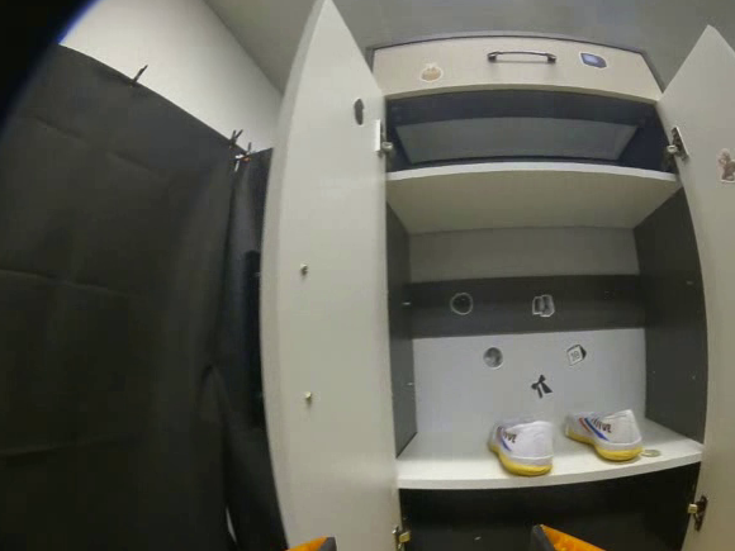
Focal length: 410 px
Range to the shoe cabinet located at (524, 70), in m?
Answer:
0.579 m
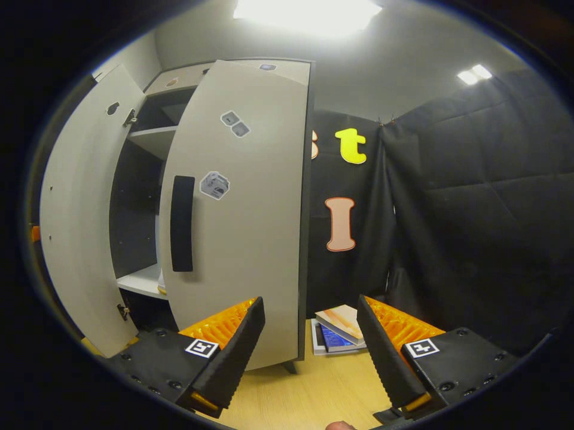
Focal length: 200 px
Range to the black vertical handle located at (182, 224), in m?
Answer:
0.260 m
